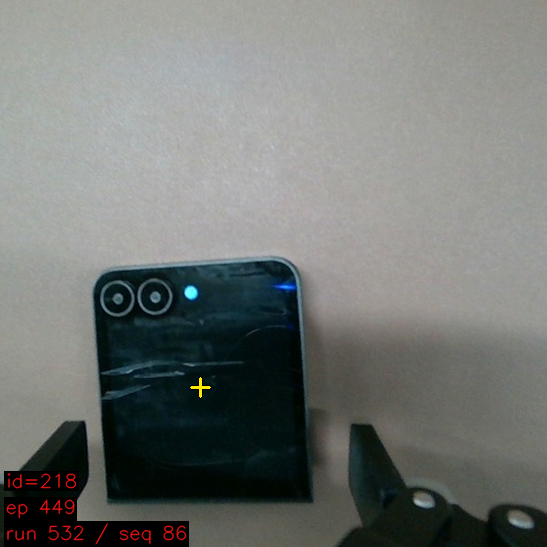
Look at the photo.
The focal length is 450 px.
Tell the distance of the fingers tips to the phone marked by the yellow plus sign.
2.3 centimetres
